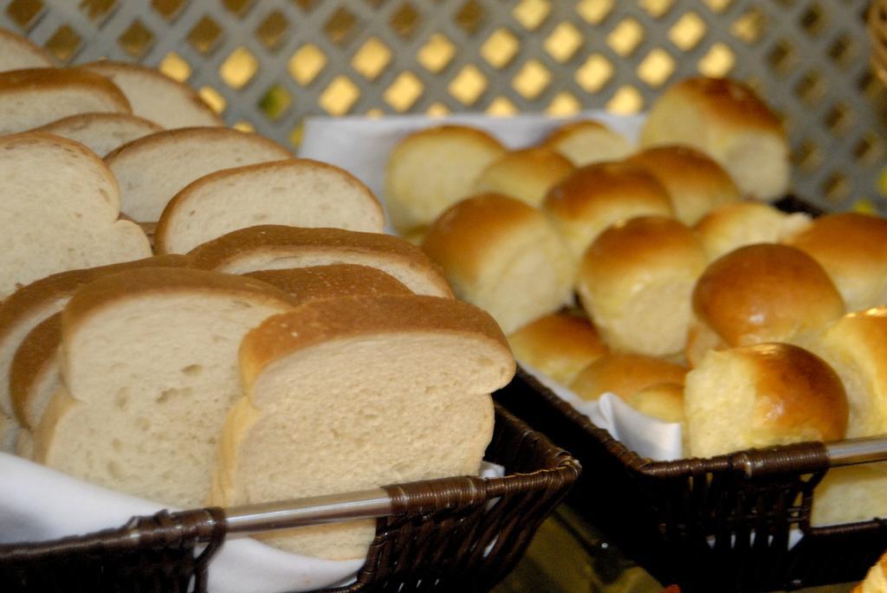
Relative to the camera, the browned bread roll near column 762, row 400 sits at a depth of 65.2 cm.
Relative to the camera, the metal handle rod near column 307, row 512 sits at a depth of 53.8 cm.
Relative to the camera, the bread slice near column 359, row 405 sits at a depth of 57.1 cm.
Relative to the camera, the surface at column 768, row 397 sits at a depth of 65.2 cm.
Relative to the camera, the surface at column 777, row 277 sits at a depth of 74.4 cm.
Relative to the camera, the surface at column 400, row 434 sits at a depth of 58.3 cm.
